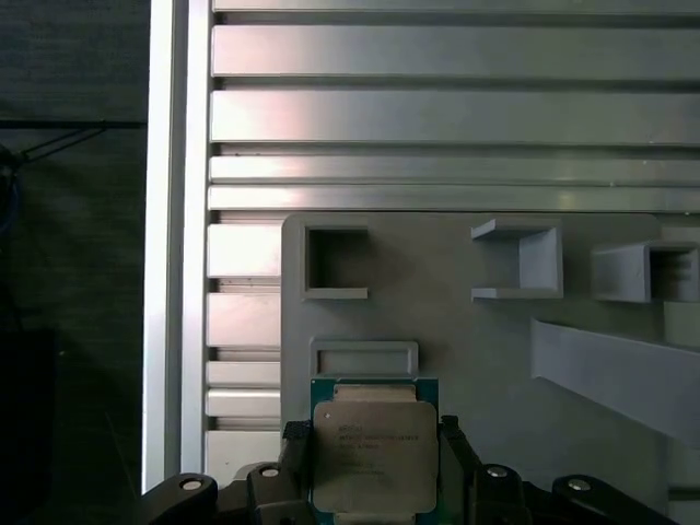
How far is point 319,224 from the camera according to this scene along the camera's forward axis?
212 mm

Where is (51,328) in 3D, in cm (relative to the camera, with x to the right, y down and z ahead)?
(-75.9, 15.8, 110.2)

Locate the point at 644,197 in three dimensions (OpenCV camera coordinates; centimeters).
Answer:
(17.5, -4.1, 25.3)

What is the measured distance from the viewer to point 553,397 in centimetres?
24.3

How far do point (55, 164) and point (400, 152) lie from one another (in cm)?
120.0

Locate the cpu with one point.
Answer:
(374, 453)

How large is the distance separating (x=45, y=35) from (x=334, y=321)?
4.490ft

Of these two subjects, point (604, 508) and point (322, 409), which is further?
point (322, 409)

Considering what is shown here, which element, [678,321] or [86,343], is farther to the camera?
[86,343]

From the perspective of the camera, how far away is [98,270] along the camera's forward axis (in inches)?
43.78

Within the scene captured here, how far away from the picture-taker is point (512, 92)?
0.840ft

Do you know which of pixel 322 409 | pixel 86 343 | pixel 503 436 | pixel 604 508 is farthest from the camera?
pixel 86 343

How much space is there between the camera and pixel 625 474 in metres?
0.24

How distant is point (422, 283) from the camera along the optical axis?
0.24m

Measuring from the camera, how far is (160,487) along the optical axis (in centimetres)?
10.3

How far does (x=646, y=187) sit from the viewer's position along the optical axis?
254 mm

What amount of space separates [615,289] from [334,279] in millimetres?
150

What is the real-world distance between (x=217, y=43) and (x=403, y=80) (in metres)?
0.11
